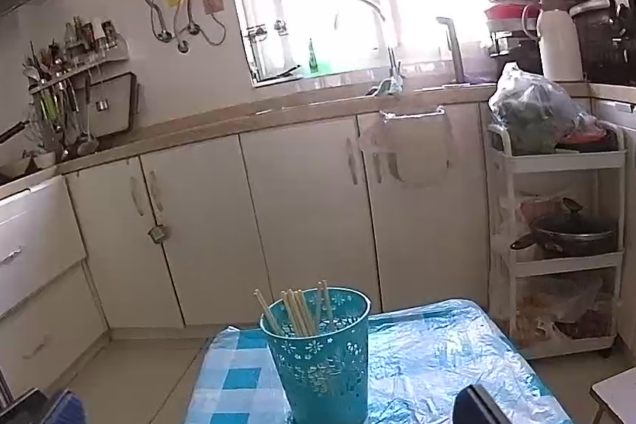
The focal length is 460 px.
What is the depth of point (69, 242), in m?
1.585
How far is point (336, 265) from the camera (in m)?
1.454
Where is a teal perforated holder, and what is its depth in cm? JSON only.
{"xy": [320, 363], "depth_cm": 50.0}
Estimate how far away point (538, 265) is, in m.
1.031
